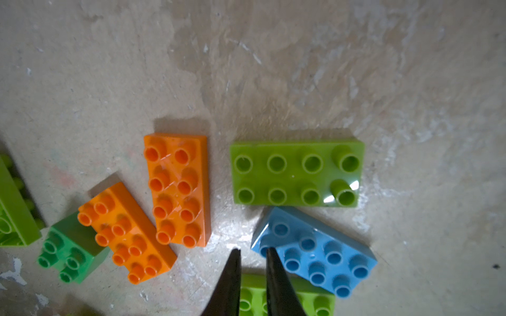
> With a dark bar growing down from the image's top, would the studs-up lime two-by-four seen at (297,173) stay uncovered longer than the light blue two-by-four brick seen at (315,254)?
no
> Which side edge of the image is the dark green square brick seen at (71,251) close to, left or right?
left
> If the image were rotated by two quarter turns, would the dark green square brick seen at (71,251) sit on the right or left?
right
